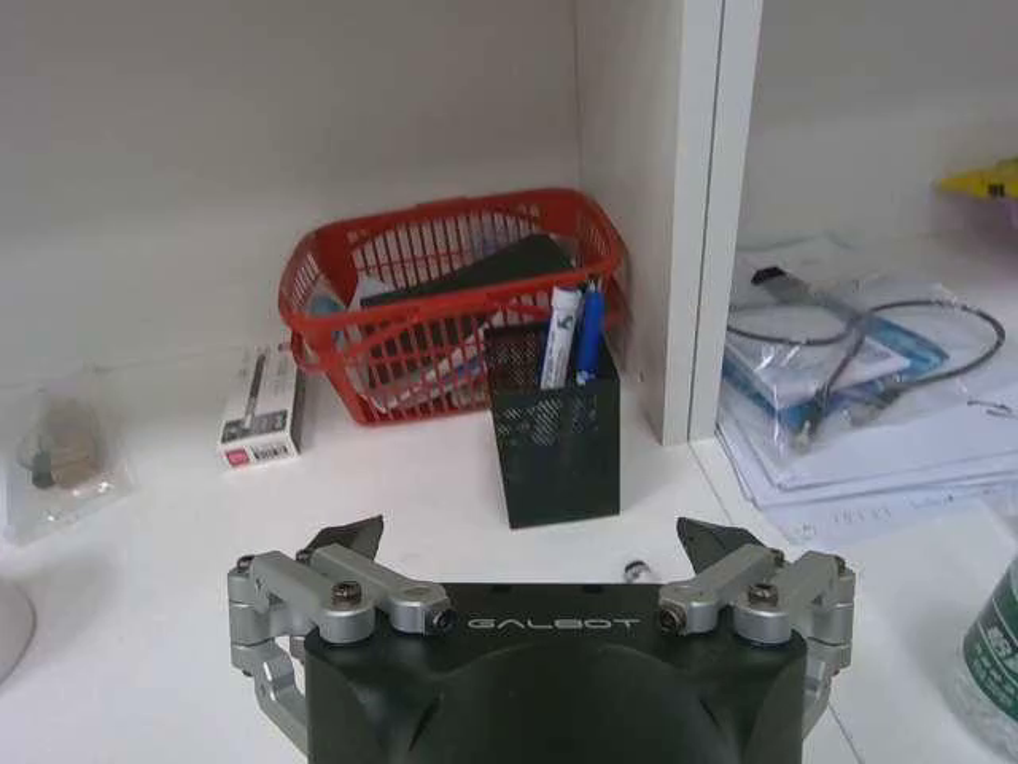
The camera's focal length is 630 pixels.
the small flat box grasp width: 0.063 meters.
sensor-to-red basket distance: 0.409 meters.
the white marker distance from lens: 0.370 meters.
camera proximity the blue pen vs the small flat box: The blue pen.
